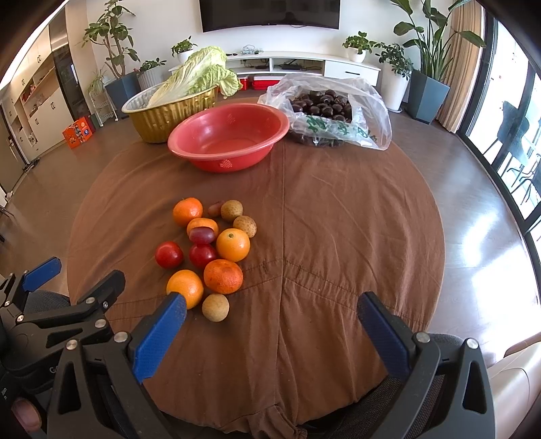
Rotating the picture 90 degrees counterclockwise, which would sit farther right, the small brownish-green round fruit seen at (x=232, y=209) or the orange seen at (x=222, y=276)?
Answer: the orange
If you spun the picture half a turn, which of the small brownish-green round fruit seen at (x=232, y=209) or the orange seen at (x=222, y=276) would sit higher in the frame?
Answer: the orange
